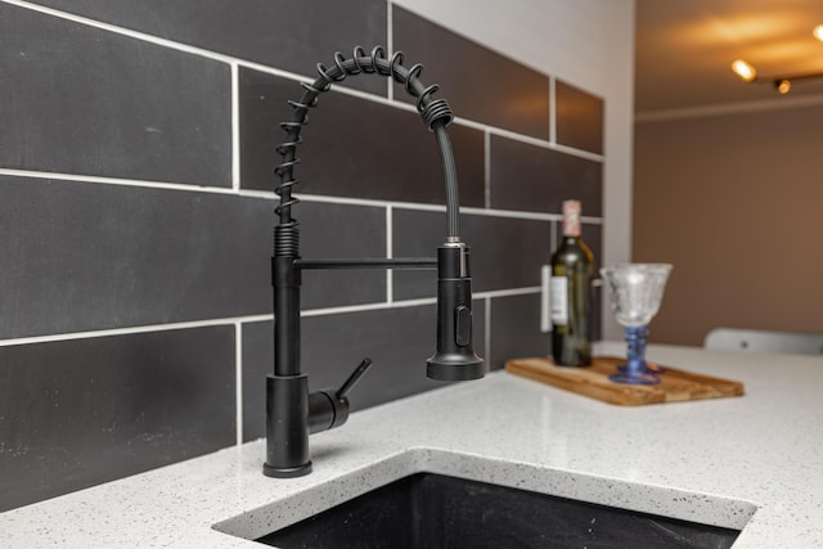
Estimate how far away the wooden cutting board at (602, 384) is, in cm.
114.8
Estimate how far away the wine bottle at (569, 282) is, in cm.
133.0
